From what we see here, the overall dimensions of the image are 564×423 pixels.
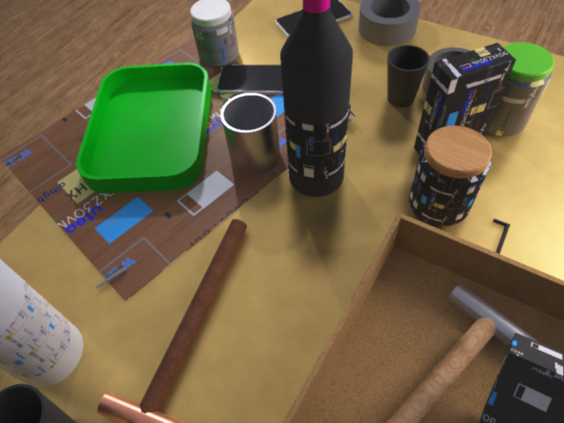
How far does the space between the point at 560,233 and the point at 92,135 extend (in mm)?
751

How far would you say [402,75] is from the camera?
30.59 inches

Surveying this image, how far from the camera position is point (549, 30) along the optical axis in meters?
1.896

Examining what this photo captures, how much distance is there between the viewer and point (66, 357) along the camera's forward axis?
58.4 cm

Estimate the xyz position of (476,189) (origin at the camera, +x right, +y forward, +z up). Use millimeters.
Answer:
(255, 631, 30)

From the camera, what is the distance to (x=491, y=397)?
1.567ft

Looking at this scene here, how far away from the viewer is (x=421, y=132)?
74.5cm

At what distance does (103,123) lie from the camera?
85.8 centimetres

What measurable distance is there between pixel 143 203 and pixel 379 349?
419 mm

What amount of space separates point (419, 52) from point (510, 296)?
421mm

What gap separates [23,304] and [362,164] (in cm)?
52.0

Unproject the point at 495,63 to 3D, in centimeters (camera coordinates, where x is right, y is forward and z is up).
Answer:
(28.3, 63.6, 19.6)

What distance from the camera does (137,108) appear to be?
34.46 inches

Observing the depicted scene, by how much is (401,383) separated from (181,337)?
0.900 ft

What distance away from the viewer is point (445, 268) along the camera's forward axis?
2.145ft

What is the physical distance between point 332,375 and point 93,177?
466mm

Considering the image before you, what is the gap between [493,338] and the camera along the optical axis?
1.959ft

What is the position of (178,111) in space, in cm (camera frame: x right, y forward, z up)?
(-18.9, 86.4, 18.3)
